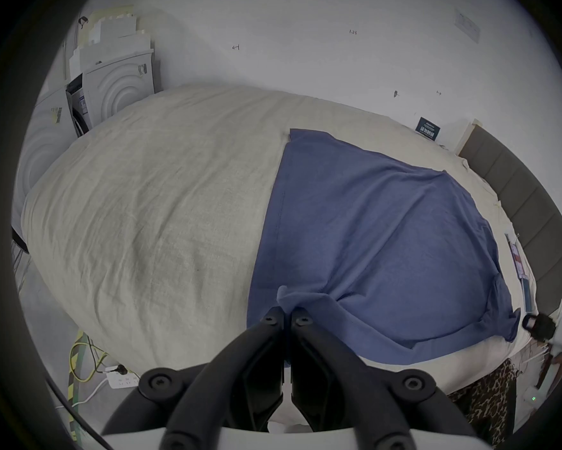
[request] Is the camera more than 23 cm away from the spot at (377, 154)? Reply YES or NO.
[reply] YES
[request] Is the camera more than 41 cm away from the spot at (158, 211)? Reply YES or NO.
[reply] NO
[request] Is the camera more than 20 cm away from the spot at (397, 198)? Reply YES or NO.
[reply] YES
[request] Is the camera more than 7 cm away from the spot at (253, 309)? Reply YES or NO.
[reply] YES
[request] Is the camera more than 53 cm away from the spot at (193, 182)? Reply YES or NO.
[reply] NO
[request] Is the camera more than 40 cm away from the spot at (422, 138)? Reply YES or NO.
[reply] YES
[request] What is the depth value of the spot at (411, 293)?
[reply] 19.0 cm
